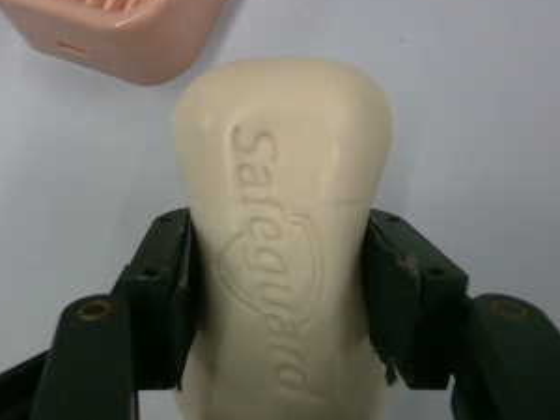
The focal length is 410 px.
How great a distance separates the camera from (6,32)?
0.169m

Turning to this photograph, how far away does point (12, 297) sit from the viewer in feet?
0.464

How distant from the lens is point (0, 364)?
0.136 m

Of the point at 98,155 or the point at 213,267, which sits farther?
the point at 98,155

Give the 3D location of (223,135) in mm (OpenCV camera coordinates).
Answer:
(-11, -14, 77)

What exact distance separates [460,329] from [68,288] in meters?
0.130

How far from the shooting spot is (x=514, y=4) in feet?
0.545

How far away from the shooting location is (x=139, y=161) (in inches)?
6.02

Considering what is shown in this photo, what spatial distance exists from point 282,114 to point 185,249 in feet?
0.110

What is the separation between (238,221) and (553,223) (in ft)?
0.393

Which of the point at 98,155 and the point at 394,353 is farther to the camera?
the point at 98,155

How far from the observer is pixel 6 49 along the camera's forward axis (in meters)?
0.167

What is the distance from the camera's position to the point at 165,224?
0.088 metres

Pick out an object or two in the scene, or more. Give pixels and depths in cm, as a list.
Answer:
- cream soap bar (286, 239): 7.8 cm

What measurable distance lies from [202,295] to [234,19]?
12.7 centimetres

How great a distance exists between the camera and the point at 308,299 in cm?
7.8

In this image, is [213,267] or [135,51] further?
[135,51]

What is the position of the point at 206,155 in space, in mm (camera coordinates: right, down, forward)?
(-15, -11, 78)
